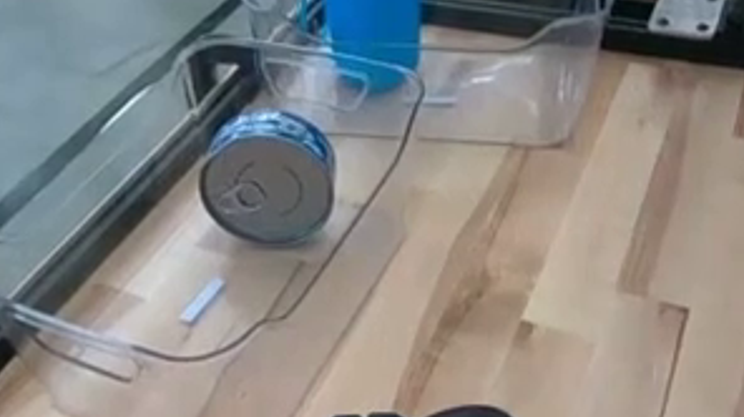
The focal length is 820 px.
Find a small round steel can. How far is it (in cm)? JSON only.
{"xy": [267, 182], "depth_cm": 51.0}
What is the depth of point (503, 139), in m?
0.60
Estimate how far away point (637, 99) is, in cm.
63.1
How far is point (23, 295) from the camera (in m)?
0.51
